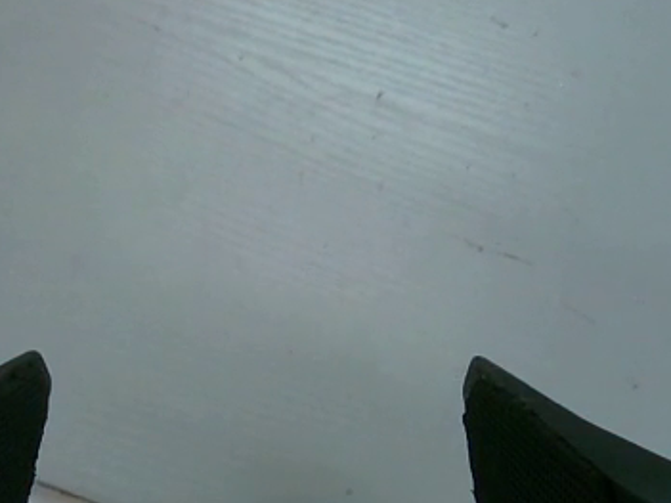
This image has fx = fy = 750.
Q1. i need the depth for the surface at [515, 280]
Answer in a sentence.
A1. The distance from the camera to the surface at [515, 280] is 315 mm.

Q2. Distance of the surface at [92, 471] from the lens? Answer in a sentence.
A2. The distance from the camera to the surface at [92, 471] comes out to 301 mm.

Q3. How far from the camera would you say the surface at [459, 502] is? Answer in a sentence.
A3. The camera sees the surface at [459, 502] at a depth of 307 mm.

